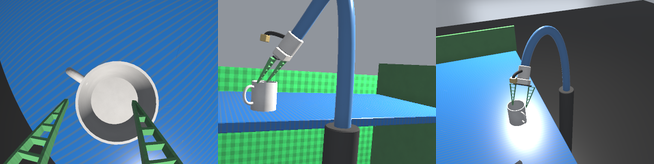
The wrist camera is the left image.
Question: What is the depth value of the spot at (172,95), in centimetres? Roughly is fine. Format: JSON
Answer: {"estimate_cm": 23}

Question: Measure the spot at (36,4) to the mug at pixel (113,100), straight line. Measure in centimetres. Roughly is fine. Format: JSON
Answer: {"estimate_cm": 30}

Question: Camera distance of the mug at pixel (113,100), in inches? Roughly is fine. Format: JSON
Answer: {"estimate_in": 9}

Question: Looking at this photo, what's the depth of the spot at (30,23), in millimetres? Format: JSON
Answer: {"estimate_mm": 252}

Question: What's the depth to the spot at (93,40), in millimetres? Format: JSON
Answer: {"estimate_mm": 244}

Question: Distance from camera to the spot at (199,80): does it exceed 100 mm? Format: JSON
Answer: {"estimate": true}

